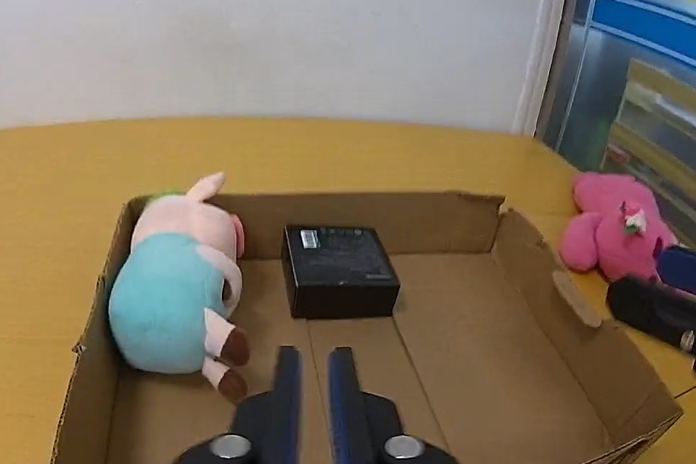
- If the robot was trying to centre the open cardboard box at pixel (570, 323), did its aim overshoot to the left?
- Yes.
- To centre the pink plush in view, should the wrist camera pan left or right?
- Right.
